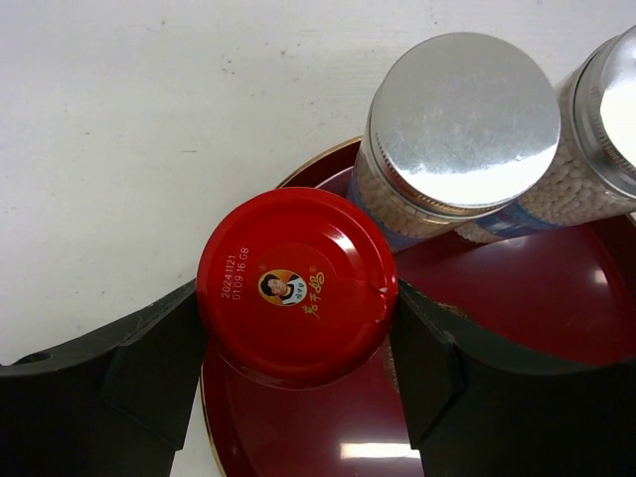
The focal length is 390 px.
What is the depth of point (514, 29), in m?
0.284
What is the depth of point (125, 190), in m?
0.273
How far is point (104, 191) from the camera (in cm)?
27.3
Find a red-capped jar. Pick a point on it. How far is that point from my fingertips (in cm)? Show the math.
Where the fingertips would meet: at (298, 287), depth ≈ 14.9 cm
Red-capped jar: at (296, 282), depth ≈ 12.7 cm
Forward = object depth - fingertip depth = 12.7 - 14.9 = -2.2 cm
Right of the fingertips ≈ 0.0 cm
Down from the fingertips ≈ -0.4 cm
Total distance = sqrt(forward^2 + right^2 + down^2) = sqrt((-2.2)^2 + 0.0^2 + (-0.4)^2) = 2.2 cm
